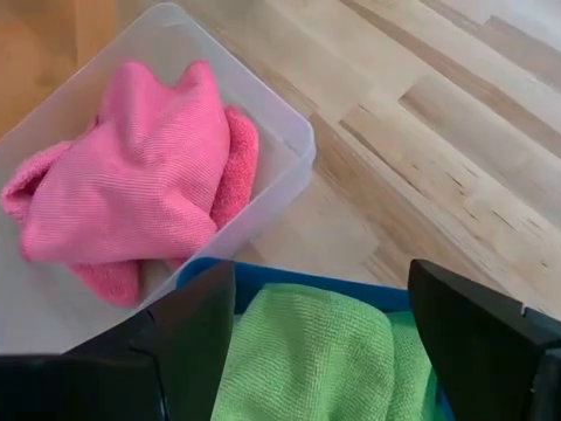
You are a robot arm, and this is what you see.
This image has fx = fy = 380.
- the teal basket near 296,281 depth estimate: 232 mm
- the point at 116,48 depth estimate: 308 mm
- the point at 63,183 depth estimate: 260 mm
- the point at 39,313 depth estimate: 328 mm
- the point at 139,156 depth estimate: 252 mm
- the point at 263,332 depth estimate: 215 mm
